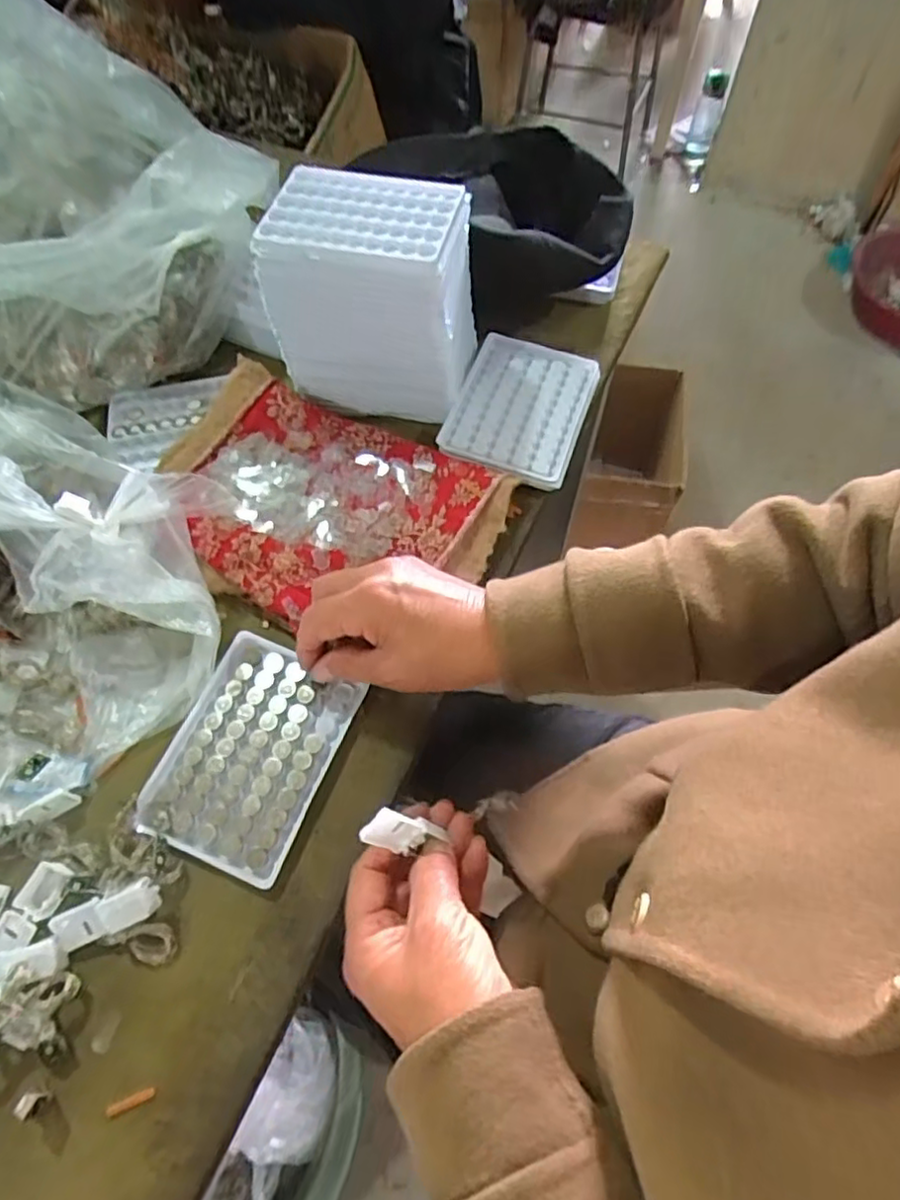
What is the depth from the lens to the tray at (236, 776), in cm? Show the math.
Edge pixels: (293, 651), (193, 857)
True span across the view ≈ 13.5 cm
Apparent span = √((293 − 193)² + (857 − 651)²) = 229 px
Focal length ≈ 650 px
Depth = focal length × true span ÷ apparent span = 650 × 13.5 ÷ 229 = 38.3 cm
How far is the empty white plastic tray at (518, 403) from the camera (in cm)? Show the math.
Edge pixels: (543, 346), (498, 472)
True span across the view ≈ 10.2 cm
Apparent span = √((543 − 498)² + (472 − 346)²) = 134 px
Depth = focal length × true span ÷ apparent span = 650 × 10.2 ÷ 134 = 49.5 cm
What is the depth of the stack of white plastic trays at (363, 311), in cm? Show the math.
Edge pixels: (363, 174), (363, 415)
True span across the view ≈ 17.4 cm
Apparent span = 415 − 174 = 241 px
Depth = focal length × true span ÷ apparent span = 650 × 17.4 ÷ 241 = 46.9 cm
